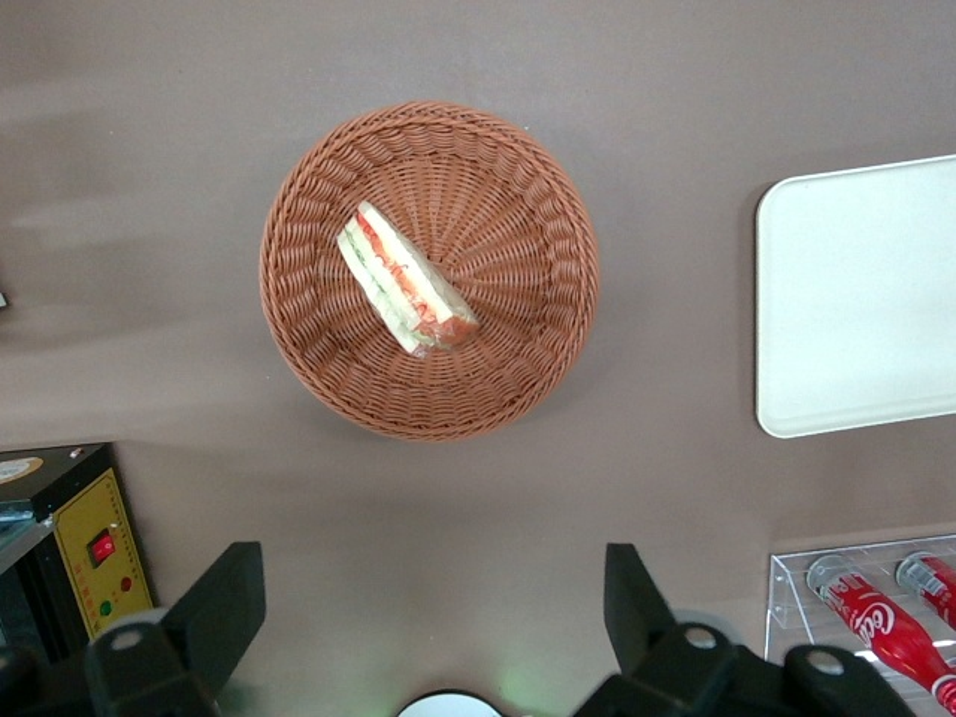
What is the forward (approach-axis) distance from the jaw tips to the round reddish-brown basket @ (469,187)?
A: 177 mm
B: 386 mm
B
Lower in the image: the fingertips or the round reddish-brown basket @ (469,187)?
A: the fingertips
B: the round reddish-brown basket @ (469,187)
A
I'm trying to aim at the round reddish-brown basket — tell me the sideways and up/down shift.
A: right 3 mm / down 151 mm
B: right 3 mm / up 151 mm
B
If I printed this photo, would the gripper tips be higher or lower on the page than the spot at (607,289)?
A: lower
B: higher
A
